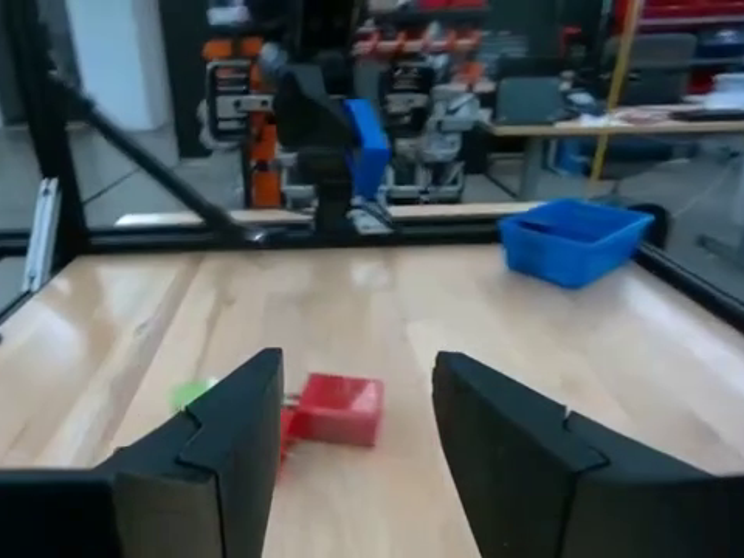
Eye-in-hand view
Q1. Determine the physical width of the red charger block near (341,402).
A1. 5.5 cm

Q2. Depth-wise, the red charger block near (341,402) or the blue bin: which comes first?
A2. the red charger block

